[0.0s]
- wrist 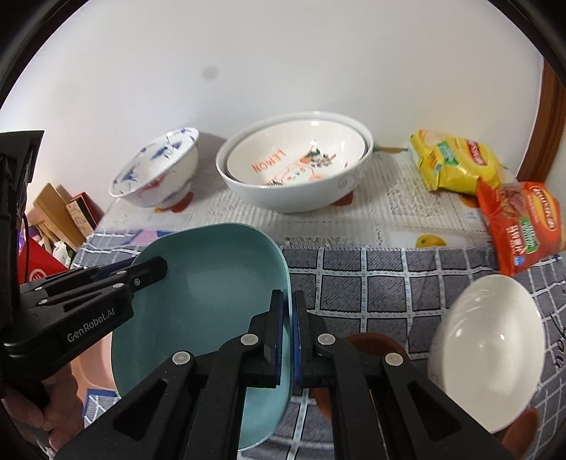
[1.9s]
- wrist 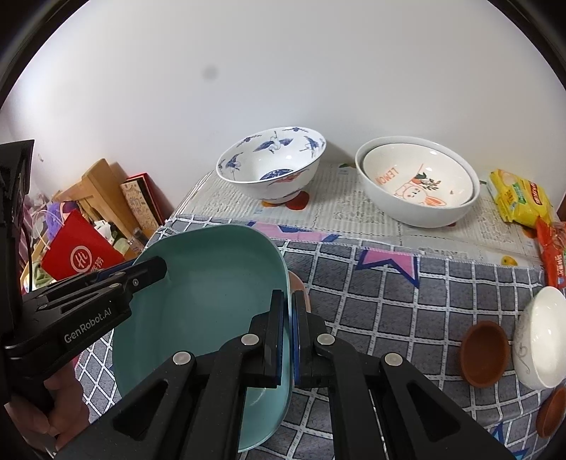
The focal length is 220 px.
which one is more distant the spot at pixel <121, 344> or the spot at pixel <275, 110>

the spot at pixel <275, 110>

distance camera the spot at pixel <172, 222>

0.376 metres

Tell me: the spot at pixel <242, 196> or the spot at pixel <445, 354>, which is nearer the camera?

the spot at pixel <445, 354>

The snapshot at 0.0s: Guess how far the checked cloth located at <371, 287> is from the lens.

0.183 metres

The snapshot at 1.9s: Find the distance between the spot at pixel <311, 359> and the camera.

0.068 metres

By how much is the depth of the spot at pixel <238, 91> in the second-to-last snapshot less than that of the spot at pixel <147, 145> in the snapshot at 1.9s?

0.213 metres

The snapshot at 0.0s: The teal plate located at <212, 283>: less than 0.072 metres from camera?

no

